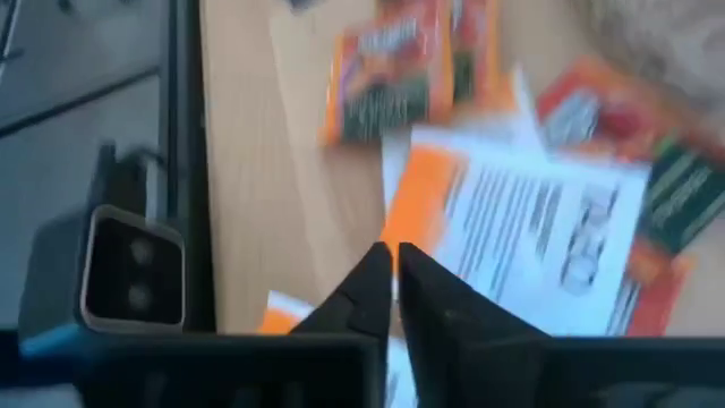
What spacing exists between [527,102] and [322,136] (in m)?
0.092

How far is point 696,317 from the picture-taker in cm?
11.7

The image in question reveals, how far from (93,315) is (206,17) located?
0.207m

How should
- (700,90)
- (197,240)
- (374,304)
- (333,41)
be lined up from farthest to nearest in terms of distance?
1. (333,41)
2. (197,240)
3. (700,90)
4. (374,304)

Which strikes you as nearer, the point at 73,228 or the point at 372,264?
the point at 372,264

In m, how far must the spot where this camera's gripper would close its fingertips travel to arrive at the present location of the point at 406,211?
0.039

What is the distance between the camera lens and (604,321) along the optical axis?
0.114 meters

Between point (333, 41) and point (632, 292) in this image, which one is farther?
point (333, 41)

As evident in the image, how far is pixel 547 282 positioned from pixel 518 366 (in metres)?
0.092

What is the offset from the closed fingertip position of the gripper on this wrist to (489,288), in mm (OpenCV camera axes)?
(34, 10, 17)

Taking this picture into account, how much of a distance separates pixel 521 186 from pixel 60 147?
1762 millimetres

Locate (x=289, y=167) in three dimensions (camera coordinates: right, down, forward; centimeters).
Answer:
(-3.5, -1.8, 18.0)

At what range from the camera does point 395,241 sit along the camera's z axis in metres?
0.143

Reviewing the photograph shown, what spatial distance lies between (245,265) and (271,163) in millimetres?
52

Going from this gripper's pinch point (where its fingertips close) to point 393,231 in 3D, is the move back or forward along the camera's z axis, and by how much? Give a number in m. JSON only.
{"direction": "forward", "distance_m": 0.035}

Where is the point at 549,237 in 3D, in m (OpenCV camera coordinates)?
(0.064, 0.011, 0.124)

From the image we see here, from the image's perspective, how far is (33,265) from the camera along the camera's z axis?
122mm

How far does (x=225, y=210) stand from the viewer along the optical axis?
181mm

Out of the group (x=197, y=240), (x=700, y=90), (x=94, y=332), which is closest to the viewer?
(x=94, y=332)

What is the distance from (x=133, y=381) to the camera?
3.5cm

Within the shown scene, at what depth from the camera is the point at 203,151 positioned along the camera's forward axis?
0.202 meters

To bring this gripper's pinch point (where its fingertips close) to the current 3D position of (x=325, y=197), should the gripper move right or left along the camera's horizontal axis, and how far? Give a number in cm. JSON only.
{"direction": "left", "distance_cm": 2.7}

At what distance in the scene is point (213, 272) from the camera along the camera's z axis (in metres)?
0.171

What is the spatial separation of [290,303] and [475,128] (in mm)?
105

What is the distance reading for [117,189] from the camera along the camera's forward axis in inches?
6.17

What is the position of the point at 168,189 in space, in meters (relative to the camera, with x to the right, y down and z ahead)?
(-0.101, -0.008, 0.190)

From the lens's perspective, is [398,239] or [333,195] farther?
[333,195]
